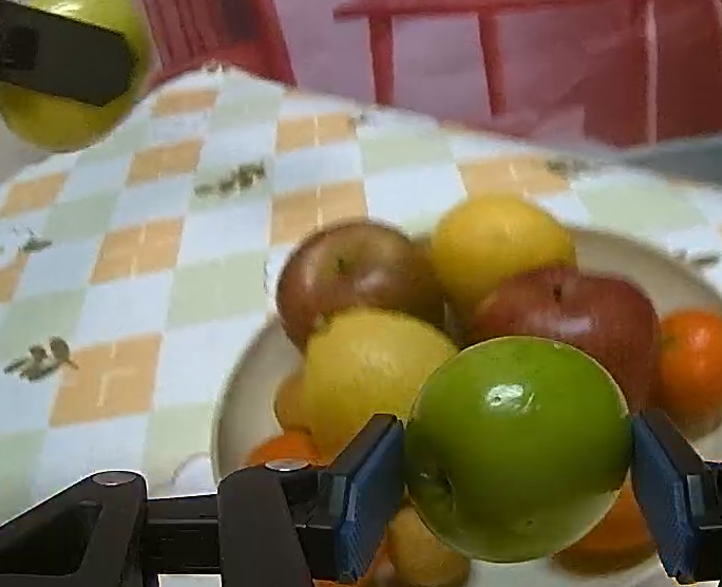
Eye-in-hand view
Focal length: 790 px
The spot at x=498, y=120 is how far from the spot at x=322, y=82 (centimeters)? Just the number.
21.7
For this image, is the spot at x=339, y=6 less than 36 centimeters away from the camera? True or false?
false
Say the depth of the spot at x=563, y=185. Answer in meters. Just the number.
0.412
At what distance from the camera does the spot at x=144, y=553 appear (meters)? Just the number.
0.089
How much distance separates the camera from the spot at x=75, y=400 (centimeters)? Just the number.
35.8
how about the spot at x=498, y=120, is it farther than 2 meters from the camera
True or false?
false
